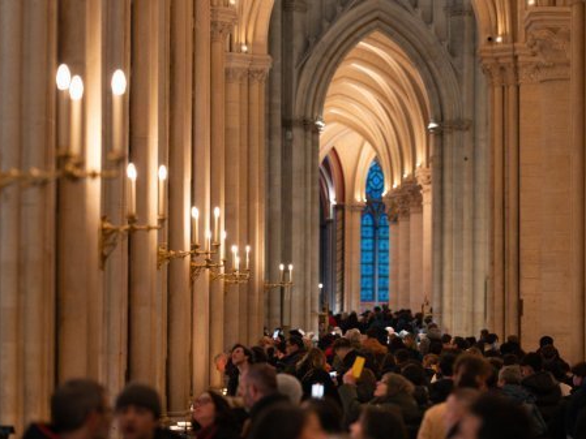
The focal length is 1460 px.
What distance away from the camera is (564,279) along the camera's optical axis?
26178mm

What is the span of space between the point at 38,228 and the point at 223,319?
56.4 ft

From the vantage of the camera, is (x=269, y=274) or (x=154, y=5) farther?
(x=269, y=274)

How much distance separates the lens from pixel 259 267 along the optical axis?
35.1 meters

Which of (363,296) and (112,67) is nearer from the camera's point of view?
(112,67)

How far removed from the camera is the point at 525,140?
104ft

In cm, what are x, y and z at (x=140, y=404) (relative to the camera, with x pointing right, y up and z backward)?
(-70, -85, -676)

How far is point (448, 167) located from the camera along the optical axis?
49.4 metres

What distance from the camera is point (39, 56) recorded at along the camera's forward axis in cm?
1101

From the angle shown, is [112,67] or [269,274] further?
[269,274]

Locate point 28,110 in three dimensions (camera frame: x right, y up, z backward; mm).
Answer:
(-1972, 816, -10946)

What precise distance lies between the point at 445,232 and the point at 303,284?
576 cm

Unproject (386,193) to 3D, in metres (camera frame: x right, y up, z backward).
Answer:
(4.32, 1.20, -67.10)

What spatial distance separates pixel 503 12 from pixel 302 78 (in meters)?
13.6

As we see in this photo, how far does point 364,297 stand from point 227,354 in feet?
198

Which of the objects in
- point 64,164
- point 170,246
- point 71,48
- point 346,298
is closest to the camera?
point 64,164

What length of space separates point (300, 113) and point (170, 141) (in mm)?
26738

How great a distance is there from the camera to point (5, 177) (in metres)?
8.08

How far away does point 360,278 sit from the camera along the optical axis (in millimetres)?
77120

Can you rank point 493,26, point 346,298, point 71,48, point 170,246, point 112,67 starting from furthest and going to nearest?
1. point 346,298
2. point 493,26
3. point 170,246
4. point 112,67
5. point 71,48

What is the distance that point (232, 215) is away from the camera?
98.8ft

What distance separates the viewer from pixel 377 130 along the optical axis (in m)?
67.7

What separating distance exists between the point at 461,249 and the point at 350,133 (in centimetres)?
2986
